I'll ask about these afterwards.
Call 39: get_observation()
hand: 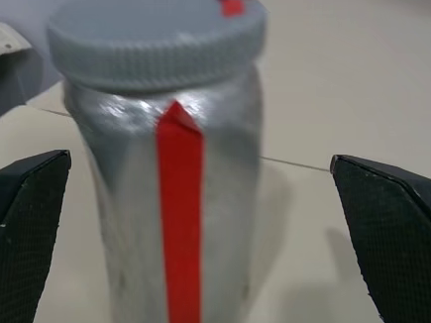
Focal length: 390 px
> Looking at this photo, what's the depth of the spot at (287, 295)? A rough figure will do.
Approximately 14 cm
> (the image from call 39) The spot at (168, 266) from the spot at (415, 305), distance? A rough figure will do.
Approximately 6 cm
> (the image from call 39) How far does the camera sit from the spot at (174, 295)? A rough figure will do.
Approximately 11 cm
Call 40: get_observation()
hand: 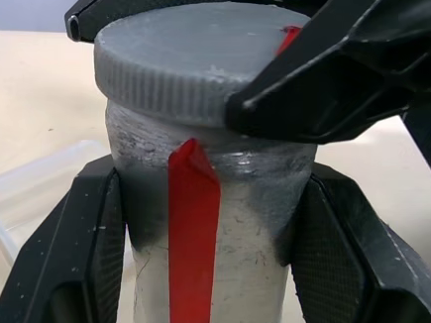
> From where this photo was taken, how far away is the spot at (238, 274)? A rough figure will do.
Approximately 8 cm
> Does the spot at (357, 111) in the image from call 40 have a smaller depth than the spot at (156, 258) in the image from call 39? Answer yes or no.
Yes
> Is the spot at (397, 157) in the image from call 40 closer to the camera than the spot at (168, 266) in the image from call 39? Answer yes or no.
No
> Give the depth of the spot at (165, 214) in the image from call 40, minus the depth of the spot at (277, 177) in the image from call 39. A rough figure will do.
-11 cm
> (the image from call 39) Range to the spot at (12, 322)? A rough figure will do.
Approximately 7 cm
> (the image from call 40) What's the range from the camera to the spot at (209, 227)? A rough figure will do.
Approximately 7 cm
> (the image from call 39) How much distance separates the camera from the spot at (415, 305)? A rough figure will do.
Approximately 7 cm
